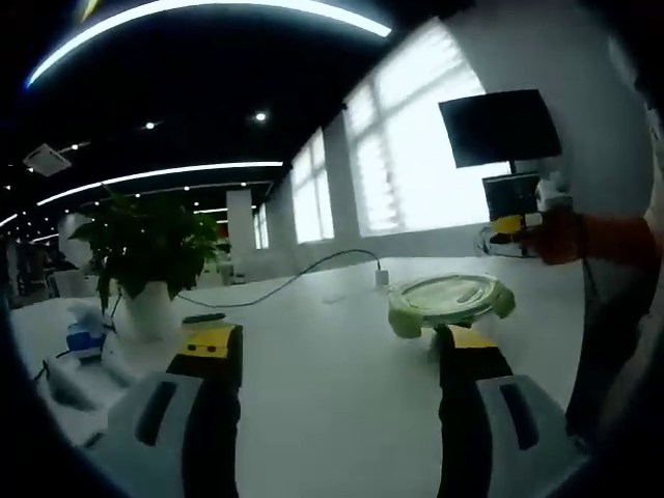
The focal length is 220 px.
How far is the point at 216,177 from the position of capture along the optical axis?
4331 millimetres

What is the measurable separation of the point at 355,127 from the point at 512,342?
2.622 metres

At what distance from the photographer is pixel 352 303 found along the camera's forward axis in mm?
547

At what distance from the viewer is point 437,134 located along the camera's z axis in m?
1.456

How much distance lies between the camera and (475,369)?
0.064 meters

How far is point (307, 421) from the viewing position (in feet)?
0.499

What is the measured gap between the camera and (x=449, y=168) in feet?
4.646

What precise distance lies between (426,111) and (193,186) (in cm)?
495.9

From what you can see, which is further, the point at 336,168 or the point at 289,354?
the point at 336,168

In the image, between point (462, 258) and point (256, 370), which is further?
point (462, 258)

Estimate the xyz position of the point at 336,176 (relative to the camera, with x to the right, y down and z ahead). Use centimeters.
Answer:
(-3.8, -80.7, 284.6)

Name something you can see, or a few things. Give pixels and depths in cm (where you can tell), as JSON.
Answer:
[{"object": "green latched lid", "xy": [451, 299], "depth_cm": 25.5}, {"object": "potted plant", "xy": [145, 249]}, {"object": "white tabletop", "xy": [332, 394], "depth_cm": 19.5}, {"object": "monitor", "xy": [498, 127], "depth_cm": 74.8}]

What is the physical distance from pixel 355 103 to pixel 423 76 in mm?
1067

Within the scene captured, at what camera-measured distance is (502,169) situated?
1037 mm

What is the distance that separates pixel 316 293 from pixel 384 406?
563 millimetres

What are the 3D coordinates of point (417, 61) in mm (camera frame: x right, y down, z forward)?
(709, -1597, 1420)

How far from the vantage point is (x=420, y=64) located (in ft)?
4.606

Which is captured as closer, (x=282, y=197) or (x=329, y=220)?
(x=329, y=220)
